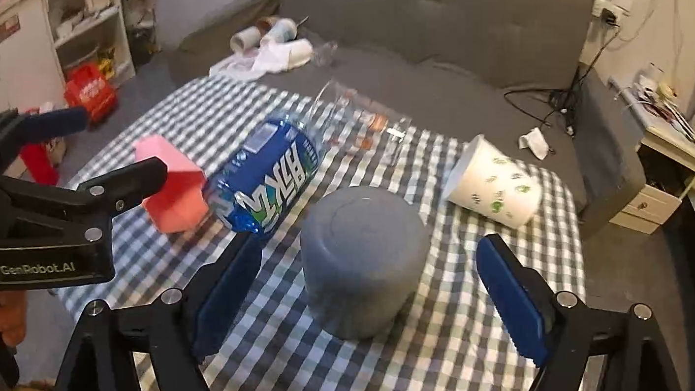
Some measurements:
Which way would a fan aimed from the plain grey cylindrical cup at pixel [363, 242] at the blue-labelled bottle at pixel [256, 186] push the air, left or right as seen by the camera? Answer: Left.
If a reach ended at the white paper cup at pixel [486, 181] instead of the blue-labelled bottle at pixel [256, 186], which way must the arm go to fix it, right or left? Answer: Left.
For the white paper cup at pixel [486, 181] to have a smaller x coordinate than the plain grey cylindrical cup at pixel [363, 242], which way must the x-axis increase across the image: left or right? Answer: Left.
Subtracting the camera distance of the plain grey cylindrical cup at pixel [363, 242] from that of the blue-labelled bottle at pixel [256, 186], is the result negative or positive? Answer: Positive.
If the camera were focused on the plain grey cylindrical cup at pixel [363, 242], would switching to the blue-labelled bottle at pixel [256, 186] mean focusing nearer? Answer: No.
